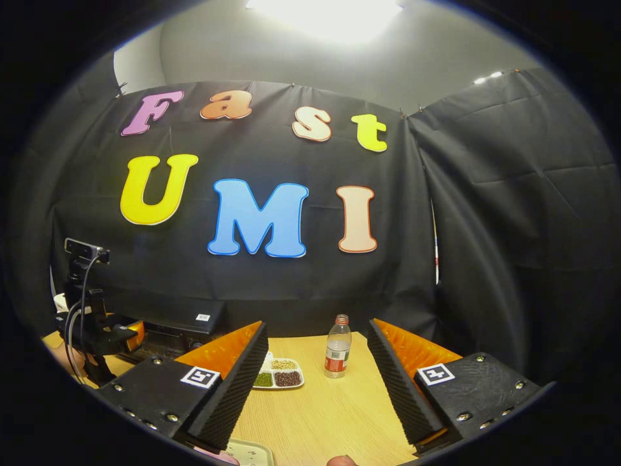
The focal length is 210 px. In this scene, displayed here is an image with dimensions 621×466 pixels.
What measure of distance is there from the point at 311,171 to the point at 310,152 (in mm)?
99

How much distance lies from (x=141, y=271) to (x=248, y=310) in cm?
42.0

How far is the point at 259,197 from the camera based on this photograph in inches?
26.34

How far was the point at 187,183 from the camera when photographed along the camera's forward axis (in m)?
0.609

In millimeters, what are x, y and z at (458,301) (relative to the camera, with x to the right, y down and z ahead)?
(621, 323, 664)

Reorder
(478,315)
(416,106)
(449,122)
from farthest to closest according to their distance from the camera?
(416,106) > (449,122) > (478,315)

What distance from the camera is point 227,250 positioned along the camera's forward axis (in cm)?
61.8

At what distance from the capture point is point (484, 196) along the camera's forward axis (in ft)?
1.994

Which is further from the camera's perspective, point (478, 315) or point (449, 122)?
point (449, 122)

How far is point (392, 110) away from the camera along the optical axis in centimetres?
94.7

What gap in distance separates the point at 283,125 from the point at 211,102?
0.380m

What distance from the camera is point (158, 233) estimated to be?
565mm

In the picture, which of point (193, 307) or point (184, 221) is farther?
point (184, 221)

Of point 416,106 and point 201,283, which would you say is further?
point 416,106

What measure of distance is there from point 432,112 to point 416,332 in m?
1.261

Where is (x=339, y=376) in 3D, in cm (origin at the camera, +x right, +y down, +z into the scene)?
(7.4, 42.2, 41.3)

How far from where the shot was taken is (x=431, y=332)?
73.5cm

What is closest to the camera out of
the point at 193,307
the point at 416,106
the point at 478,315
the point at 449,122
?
the point at 193,307

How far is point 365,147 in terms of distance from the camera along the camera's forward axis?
32.55 inches

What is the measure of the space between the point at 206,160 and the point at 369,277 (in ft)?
2.535

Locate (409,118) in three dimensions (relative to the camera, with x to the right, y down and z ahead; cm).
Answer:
(57.0, -76.0, 93.1)

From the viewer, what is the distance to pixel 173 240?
57.8 centimetres

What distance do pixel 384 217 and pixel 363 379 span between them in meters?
0.660
